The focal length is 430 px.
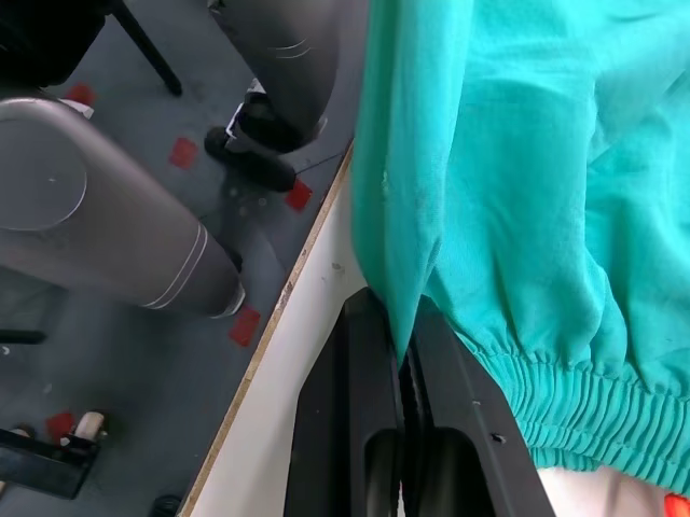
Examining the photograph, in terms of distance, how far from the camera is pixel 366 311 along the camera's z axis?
7.7 centimetres

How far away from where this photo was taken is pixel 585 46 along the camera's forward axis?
93mm

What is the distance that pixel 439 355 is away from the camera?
70 millimetres

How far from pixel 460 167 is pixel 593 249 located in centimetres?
4.4

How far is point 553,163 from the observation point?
91 mm

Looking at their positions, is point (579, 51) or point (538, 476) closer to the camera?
point (538, 476)

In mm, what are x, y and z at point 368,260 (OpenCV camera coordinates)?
(6, 0, 92)

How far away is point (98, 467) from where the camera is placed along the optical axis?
779 millimetres

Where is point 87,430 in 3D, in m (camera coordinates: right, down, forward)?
(-0.446, 0.300, 0.737)

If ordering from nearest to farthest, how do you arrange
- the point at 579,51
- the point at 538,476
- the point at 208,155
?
the point at 538,476, the point at 579,51, the point at 208,155

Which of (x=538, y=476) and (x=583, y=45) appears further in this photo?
(x=583, y=45)

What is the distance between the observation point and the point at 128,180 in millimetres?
225

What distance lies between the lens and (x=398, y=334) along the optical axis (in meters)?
0.073

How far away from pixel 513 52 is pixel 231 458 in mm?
118

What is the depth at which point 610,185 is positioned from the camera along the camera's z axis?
0.107 m

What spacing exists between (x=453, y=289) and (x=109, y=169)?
0.613 feet

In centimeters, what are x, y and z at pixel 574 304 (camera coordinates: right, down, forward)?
(5.4, 1.0, 9.9)

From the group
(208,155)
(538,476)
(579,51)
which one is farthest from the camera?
(208,155)

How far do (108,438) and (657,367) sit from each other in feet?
2.995

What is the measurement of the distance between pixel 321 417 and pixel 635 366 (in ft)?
0.283

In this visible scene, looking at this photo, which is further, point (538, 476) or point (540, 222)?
point (540, 222)

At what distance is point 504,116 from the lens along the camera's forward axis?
0.299ft

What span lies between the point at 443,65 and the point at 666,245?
77 millimetres
